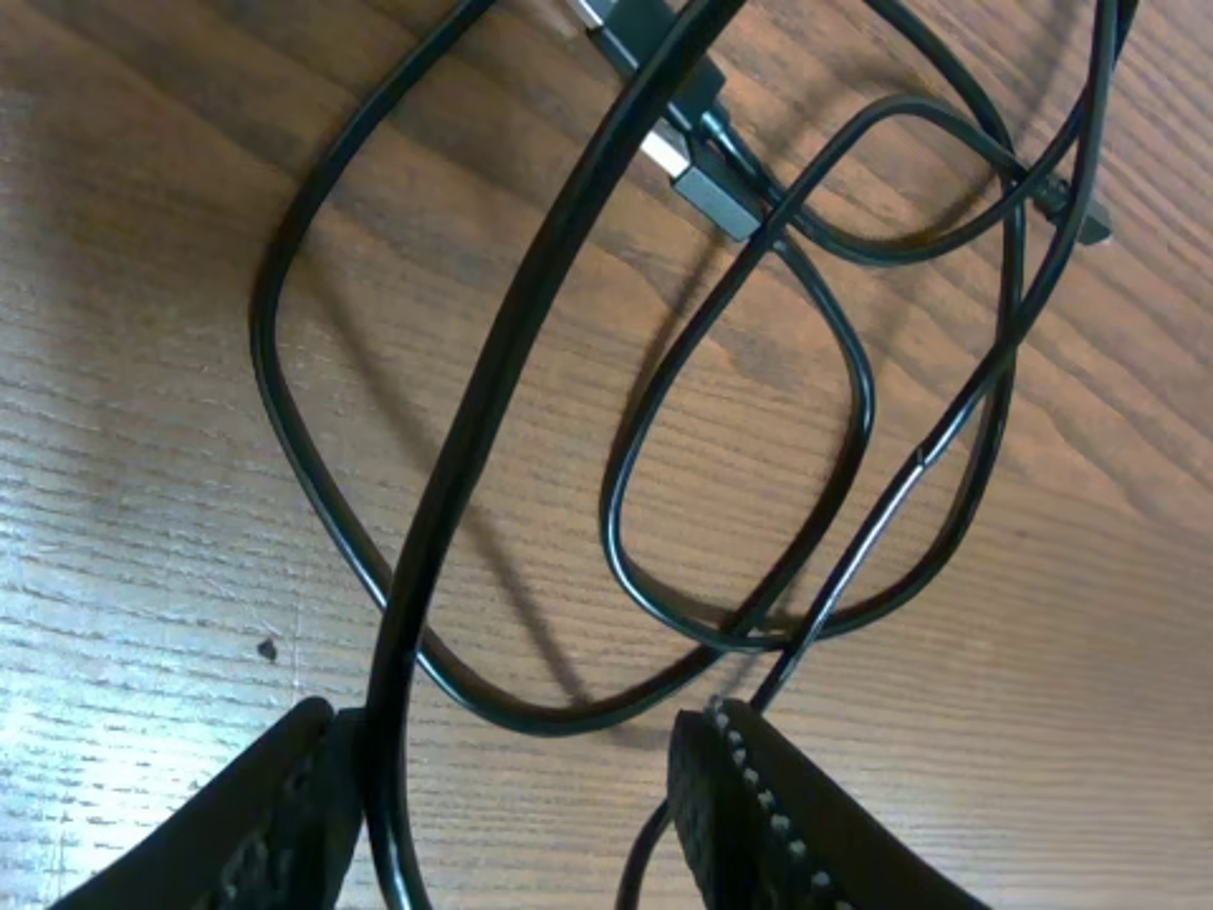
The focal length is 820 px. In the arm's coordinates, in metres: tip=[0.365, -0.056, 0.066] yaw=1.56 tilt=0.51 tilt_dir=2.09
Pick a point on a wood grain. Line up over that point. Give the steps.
Wood grain: pixel (24, 547)
Spot straight below the gripper: (356, 556)
Offset right in the picture: about -0.055 m
Offset up in the picture: about 0.007 m
Picture right, in the arm's axes = (cos(yaw), sin(yaw)) = (cos(1.56), sin(1.56)) = (0.011, 1.000)
Picture up, in the arm's axes = (-sin(yaw), cos(yaw)) = (-1.000, 0.011)
Move = offset right * picture right + offset up * picture up = -0.055 * (0.011, 1.000) + 0.007 * (-1.000, 0.011) = (-0.008, -0.055) m
Target = tip + move = (0.365, -0.056) + (-0.008, -0.055) = (0.357, -0.111) m
Distance to move = sqrt((-0.008)^2 + (-0.055)^2) = 0.056 m
Lined up already (within 0.02 m)? 0.056 >= 0.02, so no
